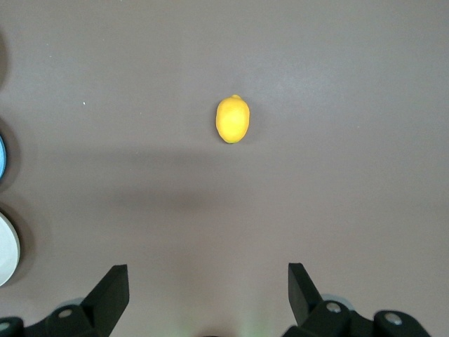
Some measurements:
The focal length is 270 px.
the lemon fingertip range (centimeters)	36.8
